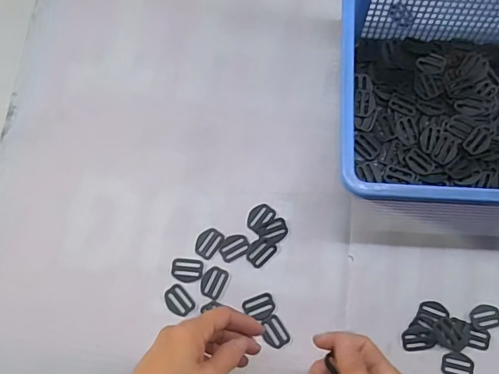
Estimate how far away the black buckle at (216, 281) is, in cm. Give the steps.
Edges: (220, 267), (206, 296)
Actual span ≈ 3.3 cm
Span in the image = √((220 − 206)² + (296 − 267)²) = 32 px
Focal length ≈ 440 px
Depth = focal length × actual span ÷ span in the image = 440 × 3.3 ÷ 32 = 45.4 cm
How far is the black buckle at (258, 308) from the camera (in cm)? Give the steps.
Edges: (244, 312), (273, 299)
Actual span ≈ 3.3 cm
Span in the image = √((273 − 244)² + (312 − 299)²) = 32 px
Depth = focal length × actual span ÷ span in the image = 440 × 3.3 ÷ 32 = 45.4 cm
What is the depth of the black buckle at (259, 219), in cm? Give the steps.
Edges: (270, 206), (251, 230)
Actual span ≈ 3.3 cm
Span in the image = √((270 − 251)² + (230 − 206)²) = 31 px
Depth = focal length × actual span ÷ span in the image = 440 × 3.3 ÷ 31 = 46.8 cm
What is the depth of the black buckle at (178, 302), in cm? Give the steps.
Edges: (168, 288), (188, 314)
Actual span ≈ 3.3 cm
Span in the image = √((188 − 168)² + (314 − 288)²) = 33 px
Depth = focal length × actual span ÷ span in the image = 440 × 3.3 ÷ 33 = 44.0 cm
